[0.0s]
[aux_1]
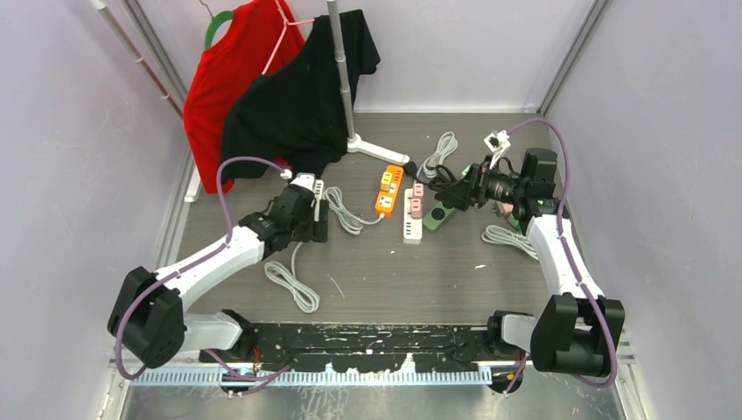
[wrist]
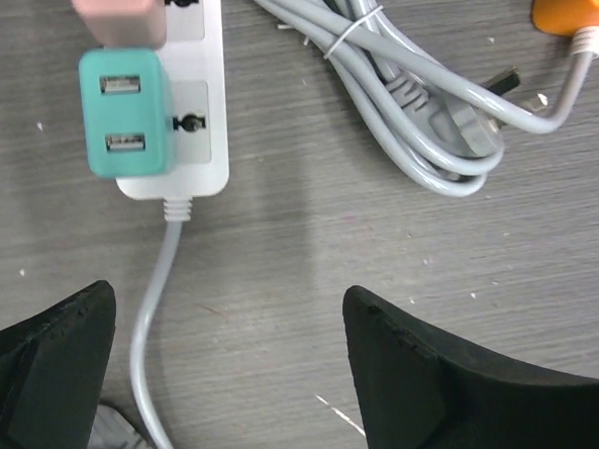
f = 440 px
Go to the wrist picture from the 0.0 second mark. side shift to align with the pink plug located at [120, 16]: 3 cm left
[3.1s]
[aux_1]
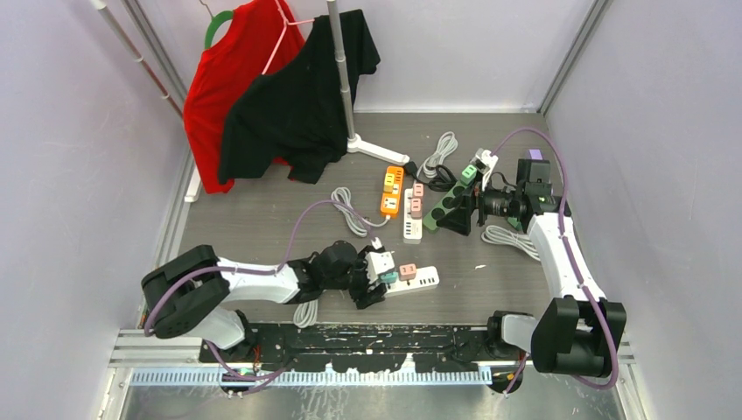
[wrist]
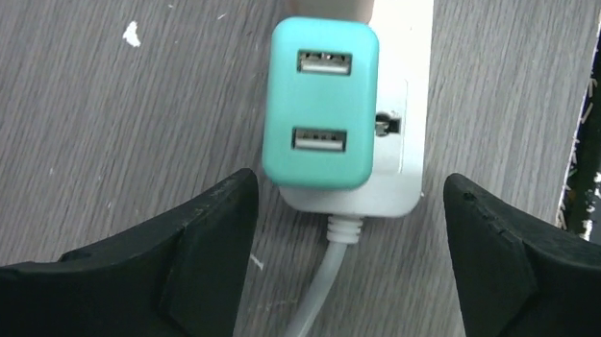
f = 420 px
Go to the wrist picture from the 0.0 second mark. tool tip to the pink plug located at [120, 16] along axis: 6 cm
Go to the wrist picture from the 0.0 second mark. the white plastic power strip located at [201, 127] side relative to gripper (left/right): left
